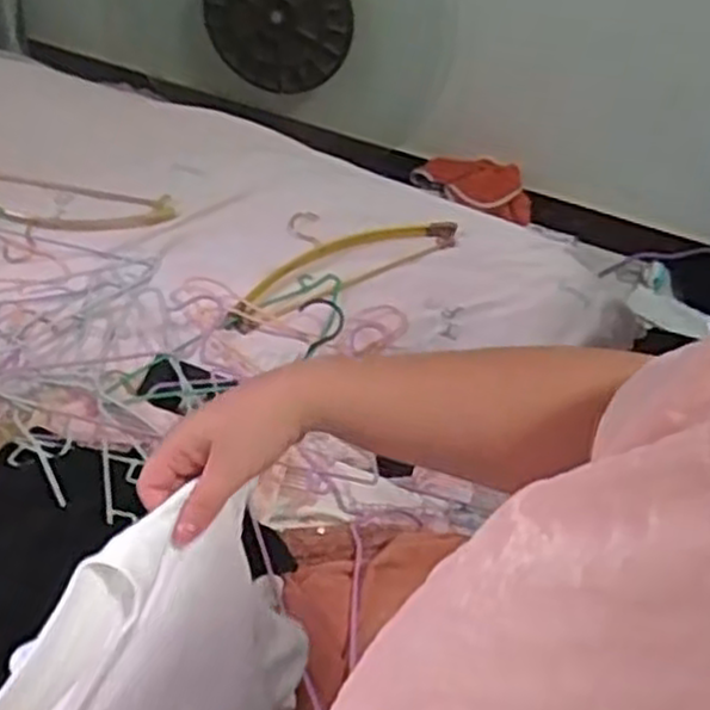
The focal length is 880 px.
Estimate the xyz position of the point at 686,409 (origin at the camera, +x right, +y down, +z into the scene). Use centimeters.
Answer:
(9.9, 1.6, 27.7)

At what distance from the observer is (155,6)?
66.37 inches

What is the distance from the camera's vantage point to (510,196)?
172.3 centimetres

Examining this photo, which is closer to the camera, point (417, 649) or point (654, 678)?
point (654, 678)

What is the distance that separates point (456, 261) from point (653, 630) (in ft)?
3.238

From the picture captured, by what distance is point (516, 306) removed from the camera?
1153 millimetres

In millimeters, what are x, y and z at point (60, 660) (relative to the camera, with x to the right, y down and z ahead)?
(-150, 154, 448)

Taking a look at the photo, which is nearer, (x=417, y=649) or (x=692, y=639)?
(x=692, y=639)

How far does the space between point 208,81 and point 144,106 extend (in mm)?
600

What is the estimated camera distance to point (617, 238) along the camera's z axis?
5.956 ft

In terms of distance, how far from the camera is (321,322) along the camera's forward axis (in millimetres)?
1118

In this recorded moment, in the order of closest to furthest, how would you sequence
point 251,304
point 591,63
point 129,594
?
1. point 129,594
2. point 251,304
3. point 591,63

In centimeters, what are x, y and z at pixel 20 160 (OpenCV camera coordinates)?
(-48.2, -28.0, 121.6)

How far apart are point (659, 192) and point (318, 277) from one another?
2.852 ft

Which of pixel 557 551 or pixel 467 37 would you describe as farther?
pixel 467 37

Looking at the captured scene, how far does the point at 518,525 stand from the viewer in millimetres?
291

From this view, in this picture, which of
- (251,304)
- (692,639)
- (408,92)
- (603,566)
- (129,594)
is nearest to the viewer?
(692,639)

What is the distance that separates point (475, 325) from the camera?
1.144 m

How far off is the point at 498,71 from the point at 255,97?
1.661ft

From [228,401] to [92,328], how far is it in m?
0.648

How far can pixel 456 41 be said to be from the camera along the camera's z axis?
1.529 m

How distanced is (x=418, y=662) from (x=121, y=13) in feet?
5.655

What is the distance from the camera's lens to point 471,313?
1.150 meters
